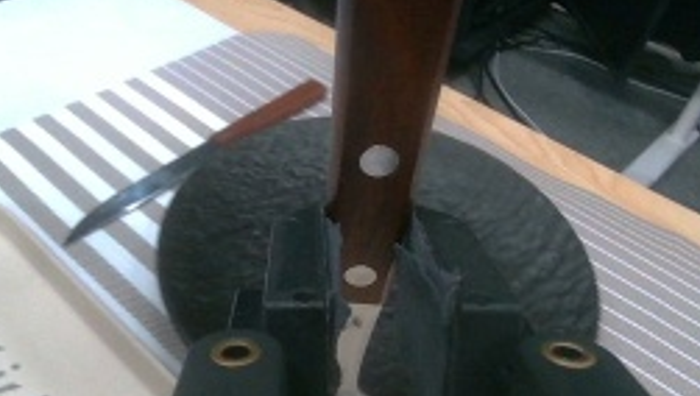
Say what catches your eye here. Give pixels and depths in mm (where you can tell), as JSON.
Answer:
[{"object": "striped mat", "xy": [695, 324], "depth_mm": 317}, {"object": "wooden-handled fork", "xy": [405, 37], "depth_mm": 68}, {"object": "knife", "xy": [193, 160]}]

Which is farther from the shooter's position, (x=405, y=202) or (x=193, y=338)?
(x=193, y=338)

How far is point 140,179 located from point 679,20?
190.1 cm

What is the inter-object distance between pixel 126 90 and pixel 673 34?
6.133 ft

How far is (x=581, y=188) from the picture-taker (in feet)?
1.375

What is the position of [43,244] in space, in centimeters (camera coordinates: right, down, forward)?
(-14.6, 2.2, 27.7)

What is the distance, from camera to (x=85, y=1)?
490mm

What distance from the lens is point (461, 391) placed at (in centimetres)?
7.2

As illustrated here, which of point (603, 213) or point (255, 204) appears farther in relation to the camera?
point (603, 213)

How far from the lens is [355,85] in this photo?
72 mm

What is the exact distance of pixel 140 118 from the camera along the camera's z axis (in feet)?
1.247

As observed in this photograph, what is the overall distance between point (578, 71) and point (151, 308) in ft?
5.951

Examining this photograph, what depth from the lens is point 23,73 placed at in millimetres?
401

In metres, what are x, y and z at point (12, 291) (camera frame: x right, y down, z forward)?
(-0.155, 0.043, 0.265)

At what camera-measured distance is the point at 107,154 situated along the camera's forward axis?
0.349m

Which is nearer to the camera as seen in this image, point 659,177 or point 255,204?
point 255,204

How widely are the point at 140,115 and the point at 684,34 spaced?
1894 millimetres

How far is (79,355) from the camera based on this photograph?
0.807 ft
